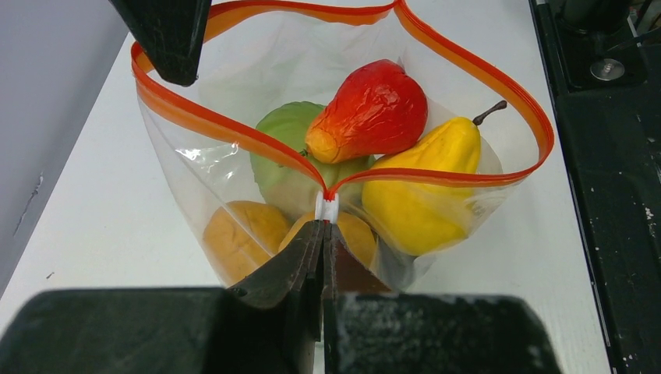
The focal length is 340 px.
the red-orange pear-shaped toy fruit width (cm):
5.8
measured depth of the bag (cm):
20.1
